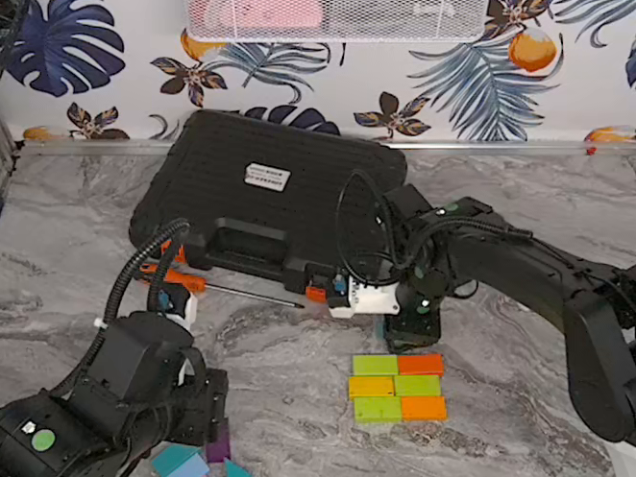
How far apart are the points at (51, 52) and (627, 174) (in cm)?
96.9
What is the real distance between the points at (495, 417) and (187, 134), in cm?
63.4
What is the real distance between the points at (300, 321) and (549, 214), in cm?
45.1
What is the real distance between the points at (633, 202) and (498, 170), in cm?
22.2
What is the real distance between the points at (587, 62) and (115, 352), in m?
0.91
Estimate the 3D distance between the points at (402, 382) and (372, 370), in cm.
4.2
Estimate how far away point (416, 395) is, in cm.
93.4
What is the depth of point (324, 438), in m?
0.92
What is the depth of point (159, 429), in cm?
61.3
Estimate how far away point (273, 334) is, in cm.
101.3
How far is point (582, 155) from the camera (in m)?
1.26
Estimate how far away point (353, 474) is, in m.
0.89
